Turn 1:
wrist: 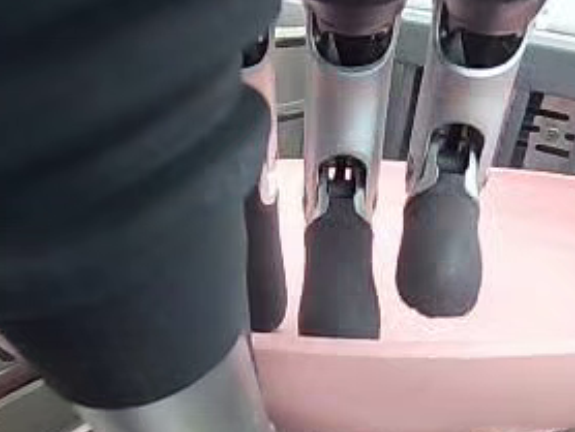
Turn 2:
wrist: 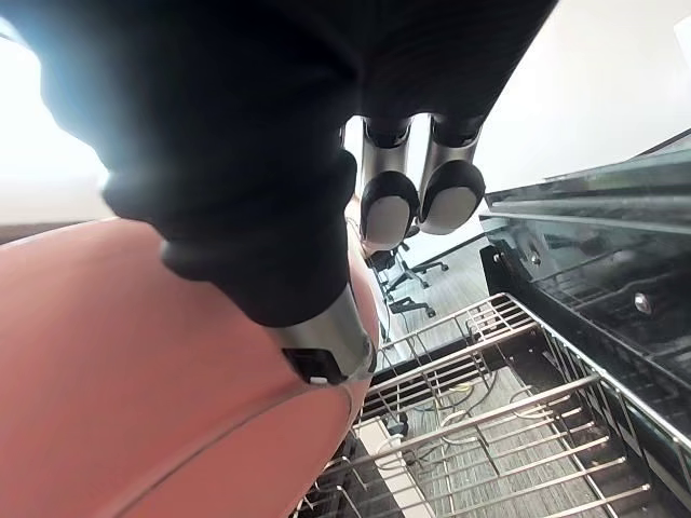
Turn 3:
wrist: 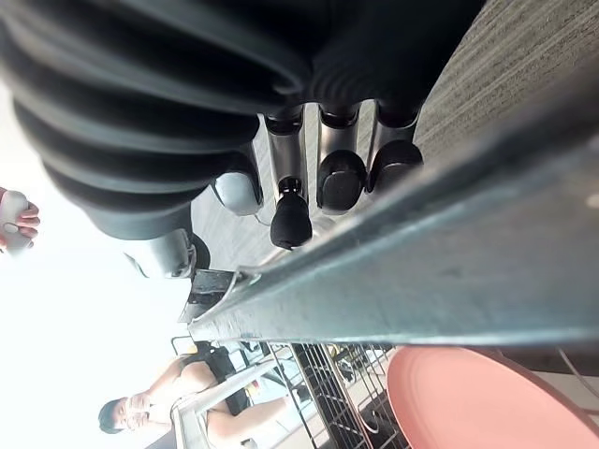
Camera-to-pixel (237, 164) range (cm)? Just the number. 9.2
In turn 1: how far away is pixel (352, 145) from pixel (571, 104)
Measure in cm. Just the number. 19.7
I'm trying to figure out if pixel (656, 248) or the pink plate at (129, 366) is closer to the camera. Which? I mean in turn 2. pink plate at (129, 366)
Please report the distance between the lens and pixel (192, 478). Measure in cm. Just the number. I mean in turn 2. 9.6
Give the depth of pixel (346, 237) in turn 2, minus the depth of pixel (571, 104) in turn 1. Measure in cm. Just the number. -23.4
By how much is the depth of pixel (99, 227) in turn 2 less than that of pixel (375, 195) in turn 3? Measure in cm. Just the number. 2.2
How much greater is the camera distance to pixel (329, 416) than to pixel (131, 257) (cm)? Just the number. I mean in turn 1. 3.1
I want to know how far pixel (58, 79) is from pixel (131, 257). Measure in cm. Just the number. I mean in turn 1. 1.6
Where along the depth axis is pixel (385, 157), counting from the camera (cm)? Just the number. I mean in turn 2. 13.0
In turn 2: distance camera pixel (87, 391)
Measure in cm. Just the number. 8.0
